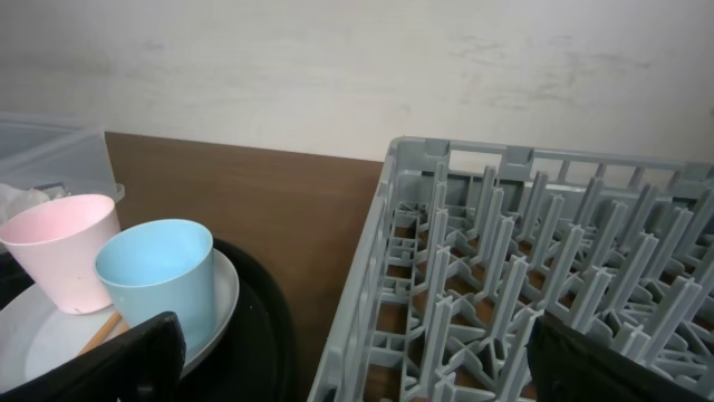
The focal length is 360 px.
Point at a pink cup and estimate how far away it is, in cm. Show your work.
Location: (50, 229)
Endpoints: (52, 201), (78, 312)
Size in pixels = sqrt((78 - 52)**2 + (312 - 201)**2) = 114 px
Physical size ~ 9.9 cm
Distance from the camera = focal length * physical size / size in pixels = 360 * 9.9 / 114 = 31.3 cm
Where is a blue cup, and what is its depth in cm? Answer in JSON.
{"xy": [154, 260], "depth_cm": 28.9}
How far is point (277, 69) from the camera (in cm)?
60.5
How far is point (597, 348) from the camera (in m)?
0.073
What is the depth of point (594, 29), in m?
0.480
